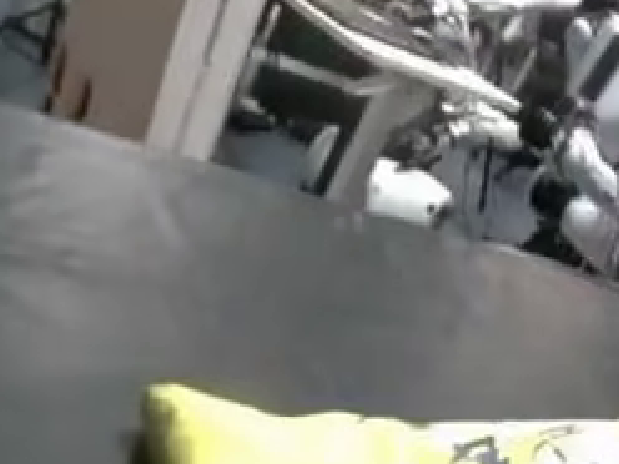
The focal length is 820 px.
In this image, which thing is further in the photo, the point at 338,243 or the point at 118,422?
the point at 338,243

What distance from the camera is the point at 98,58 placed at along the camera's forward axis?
1.49 meters

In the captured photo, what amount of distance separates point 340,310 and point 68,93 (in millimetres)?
1315

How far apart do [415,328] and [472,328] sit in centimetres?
5.5

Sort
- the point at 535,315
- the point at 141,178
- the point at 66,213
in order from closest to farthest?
the point at 66,213, the point at 141,178, the point at 535,315

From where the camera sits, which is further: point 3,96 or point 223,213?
point 3,96

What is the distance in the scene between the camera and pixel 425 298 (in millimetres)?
537

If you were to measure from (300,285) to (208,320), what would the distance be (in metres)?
0.09

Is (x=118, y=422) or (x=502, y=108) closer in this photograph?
(x=118, y=422)

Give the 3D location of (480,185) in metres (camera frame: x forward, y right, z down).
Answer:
(4.264, 0.851, -0.221)

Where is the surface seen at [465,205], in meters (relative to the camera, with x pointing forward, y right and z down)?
(3.882, 0.709, -0.110)

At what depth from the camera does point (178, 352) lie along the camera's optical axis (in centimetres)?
36.0

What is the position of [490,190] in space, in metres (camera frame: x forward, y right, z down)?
(4.252, 0.899, -0.195)

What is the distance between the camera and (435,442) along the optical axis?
317 millimetres

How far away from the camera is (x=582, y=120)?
1834 millimetres

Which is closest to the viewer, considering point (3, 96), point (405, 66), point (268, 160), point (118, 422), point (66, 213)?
point (118, 422)

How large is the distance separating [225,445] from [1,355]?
3.96 inches

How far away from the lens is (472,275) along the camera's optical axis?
61.6 cm

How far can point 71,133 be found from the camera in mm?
534

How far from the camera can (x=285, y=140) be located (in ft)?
12.70

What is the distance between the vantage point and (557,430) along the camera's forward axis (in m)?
0.36

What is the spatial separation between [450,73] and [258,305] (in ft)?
3.88

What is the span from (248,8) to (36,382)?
0.97 meters
